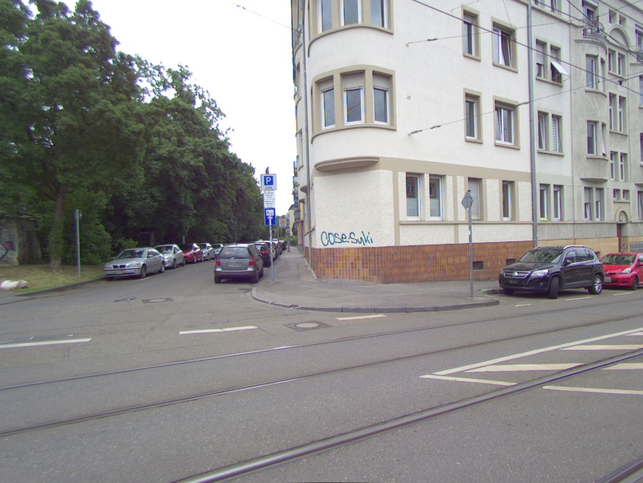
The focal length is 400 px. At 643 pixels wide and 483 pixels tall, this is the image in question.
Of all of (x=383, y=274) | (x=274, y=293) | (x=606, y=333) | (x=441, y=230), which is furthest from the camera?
(x=441, y=230)

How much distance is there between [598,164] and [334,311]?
62.8ft

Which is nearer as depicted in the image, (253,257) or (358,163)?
(358,163)

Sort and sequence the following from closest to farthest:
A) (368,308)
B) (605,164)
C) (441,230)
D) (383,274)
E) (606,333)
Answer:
(606,333), (368,308), (383,274), (441,230), (605,164)

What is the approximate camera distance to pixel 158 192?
29.2m

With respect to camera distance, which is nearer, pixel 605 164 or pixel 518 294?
pixel 518 294

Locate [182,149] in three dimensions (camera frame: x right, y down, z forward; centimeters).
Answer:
(-999, -634, 2891)

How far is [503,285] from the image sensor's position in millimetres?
13627

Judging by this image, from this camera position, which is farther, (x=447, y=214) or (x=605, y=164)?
(x=605, y=164)

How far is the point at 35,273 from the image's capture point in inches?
680

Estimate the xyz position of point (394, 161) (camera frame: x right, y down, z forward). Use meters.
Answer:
(2.62, -2.76, 14.17)

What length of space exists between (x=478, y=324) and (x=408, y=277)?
6653 millimetres

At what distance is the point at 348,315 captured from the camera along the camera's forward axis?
8.93 m

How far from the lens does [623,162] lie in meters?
22.8

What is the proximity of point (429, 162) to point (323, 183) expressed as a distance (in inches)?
164

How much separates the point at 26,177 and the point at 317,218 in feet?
46.2

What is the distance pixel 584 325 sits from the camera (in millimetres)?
7499

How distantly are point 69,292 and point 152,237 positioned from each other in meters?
20.8

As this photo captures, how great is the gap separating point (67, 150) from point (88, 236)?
6637mm

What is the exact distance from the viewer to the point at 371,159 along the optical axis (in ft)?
45.5

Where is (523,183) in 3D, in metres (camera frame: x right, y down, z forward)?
(9.36, -2.57, 18.03)

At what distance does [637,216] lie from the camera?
23.6 m

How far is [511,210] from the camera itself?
17630mm
